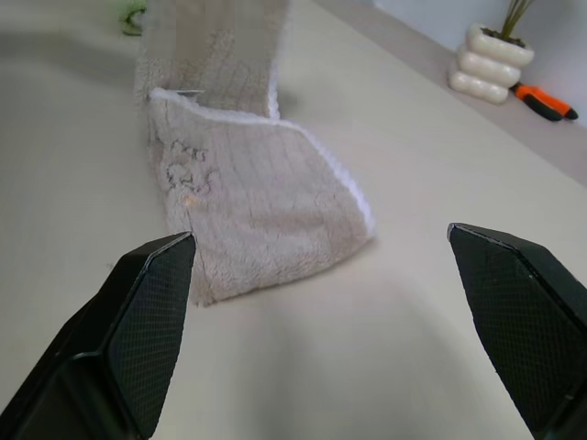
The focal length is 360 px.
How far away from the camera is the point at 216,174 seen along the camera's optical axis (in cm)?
23.6

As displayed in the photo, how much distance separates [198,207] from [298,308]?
0.274 feet

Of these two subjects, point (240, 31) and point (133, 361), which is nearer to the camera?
point (133, 361)

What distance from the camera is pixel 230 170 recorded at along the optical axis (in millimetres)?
241

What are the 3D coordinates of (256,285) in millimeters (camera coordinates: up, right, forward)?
(-36, -18, 197)

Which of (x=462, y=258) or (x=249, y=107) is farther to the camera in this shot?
(x=249, y=107)

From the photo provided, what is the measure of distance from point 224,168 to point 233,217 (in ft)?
0.138

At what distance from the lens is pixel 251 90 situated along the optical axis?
0.286m

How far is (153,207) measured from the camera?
0.221 meters

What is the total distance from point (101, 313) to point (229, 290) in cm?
13.2

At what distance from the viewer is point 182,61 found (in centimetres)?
25.4

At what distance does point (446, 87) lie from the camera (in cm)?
54.7

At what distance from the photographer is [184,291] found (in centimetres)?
9.2

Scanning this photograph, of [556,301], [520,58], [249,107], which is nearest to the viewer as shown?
[556,301]

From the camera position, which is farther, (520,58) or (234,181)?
(520,58)

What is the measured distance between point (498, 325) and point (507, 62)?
564mm

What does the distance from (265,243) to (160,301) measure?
14.0 cm

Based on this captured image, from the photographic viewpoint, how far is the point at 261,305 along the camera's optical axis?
19.2cm

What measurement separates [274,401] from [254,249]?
3.27 inches

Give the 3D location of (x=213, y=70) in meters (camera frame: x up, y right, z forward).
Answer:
(0.110, -0.056, 0.266)

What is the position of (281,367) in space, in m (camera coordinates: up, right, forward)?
(-0.070, -0.004, 0.170)

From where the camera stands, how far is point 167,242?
88 millimetres

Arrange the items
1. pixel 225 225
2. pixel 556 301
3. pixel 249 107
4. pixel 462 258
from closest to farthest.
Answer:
pixel 556 301 → pixel 462 258 → pixel 225 225 → pixel 249 107
